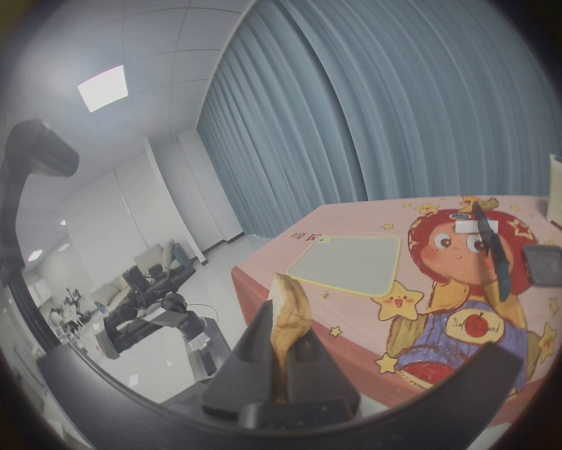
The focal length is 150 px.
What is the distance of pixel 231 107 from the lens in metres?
1.75

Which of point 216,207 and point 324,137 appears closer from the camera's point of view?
point 324,137

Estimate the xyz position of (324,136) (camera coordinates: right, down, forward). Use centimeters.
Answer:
(34.1, -69.5, 105.9)

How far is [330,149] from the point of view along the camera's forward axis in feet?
3.56

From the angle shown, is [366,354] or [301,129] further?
[301,129]

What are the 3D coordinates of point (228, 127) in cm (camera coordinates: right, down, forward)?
(-78.6, -148.3, 198.6)

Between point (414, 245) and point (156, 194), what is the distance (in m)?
3.96

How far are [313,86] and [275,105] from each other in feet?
1.58

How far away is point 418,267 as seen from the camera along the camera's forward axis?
0.713 feet

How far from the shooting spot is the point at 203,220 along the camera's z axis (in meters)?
3.42

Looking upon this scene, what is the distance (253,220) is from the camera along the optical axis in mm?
2905

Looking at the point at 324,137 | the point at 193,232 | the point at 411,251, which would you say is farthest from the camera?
the point at 193,232

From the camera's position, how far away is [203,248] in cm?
342.5

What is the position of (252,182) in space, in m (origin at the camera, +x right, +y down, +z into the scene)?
(-0.432, -0.654, 2.250)

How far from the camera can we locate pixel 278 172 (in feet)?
5.60

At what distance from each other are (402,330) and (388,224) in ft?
1.03

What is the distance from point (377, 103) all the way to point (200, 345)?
1410 mm

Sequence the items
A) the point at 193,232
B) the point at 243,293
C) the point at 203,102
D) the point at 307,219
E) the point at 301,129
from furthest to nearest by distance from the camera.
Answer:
the point at 193,232
the point at 203,102
the point at 301,129
the point at 307,219
the point at 243,293

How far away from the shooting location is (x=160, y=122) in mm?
2012

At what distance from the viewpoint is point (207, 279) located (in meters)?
2.23

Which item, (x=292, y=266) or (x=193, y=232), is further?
(x=193, y=232)

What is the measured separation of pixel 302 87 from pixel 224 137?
171.9 cm

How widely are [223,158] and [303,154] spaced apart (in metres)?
1.93
